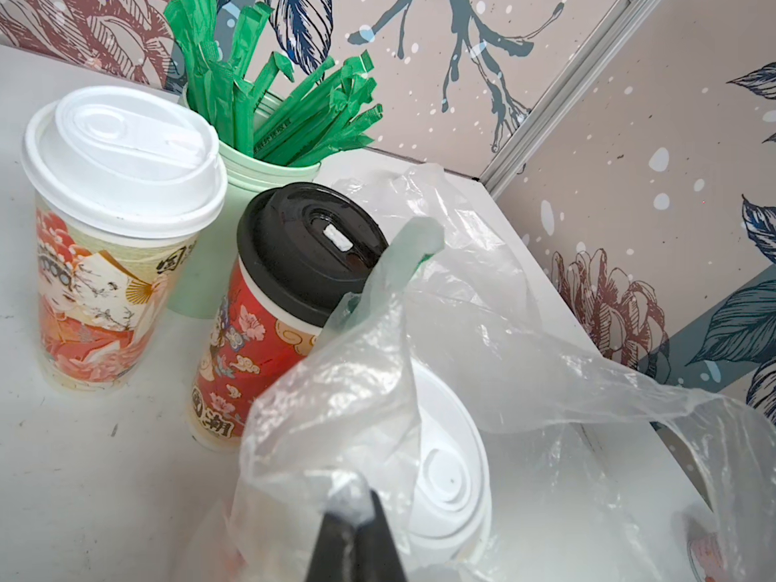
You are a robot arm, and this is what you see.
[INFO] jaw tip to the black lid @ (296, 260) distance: 13 cm
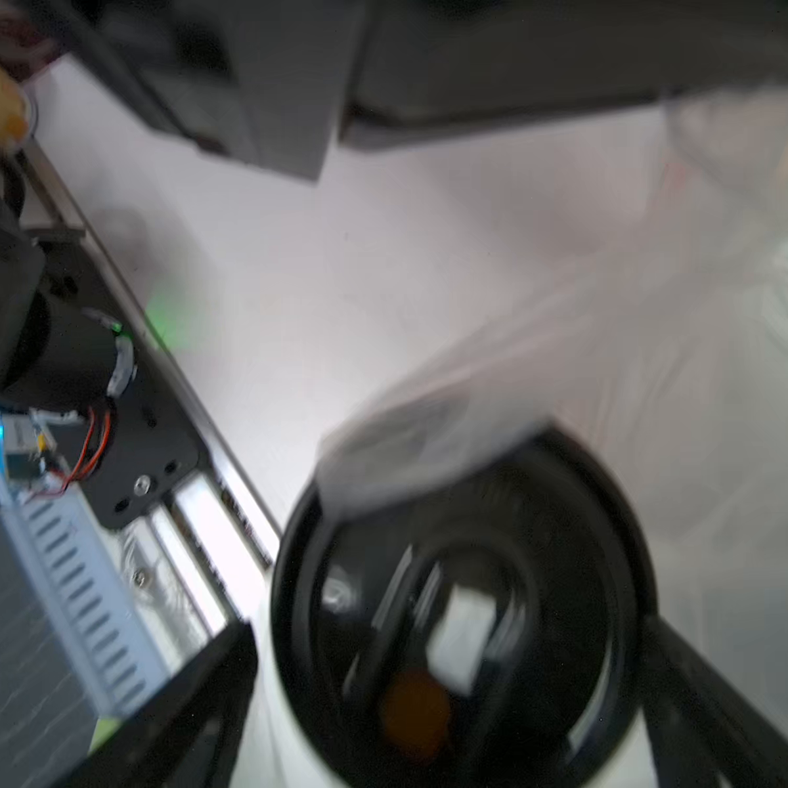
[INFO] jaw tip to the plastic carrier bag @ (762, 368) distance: 29 cm
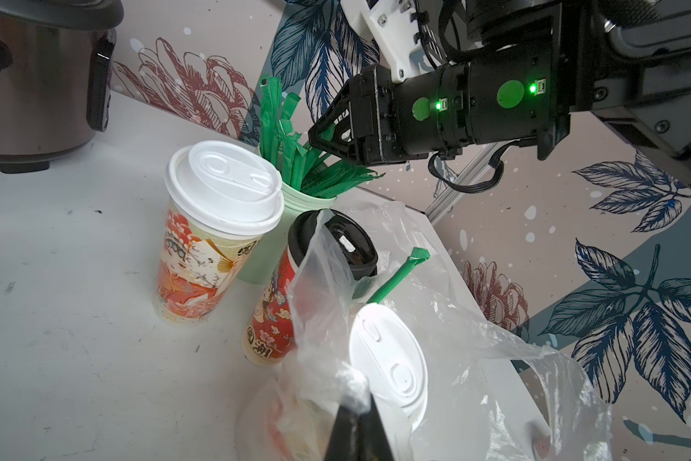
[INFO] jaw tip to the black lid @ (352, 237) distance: 18 cm
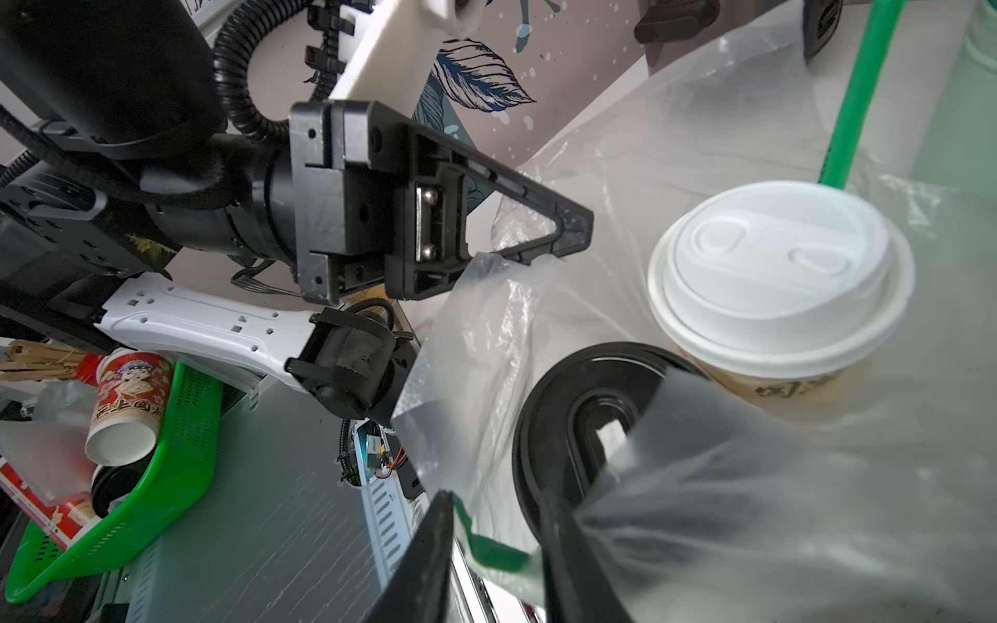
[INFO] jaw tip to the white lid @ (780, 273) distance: 12 cm
